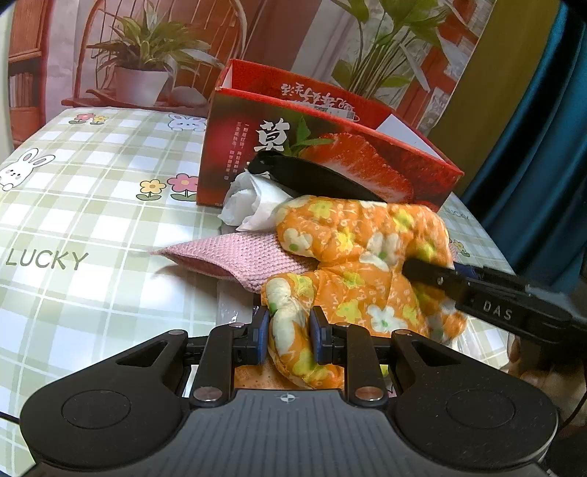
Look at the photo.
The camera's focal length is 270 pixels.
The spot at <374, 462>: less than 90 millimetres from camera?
yes
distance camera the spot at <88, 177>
Around 25.2 centimetres.
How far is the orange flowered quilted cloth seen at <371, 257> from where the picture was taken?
About 19.5 centimetres from the camera.
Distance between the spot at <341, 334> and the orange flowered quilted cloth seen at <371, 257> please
Roughly 10.7 centimetres in a straight line.
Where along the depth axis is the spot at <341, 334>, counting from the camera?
Roughly 10.0 centimetres.
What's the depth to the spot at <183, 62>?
Approximately 45.5 centimetres.
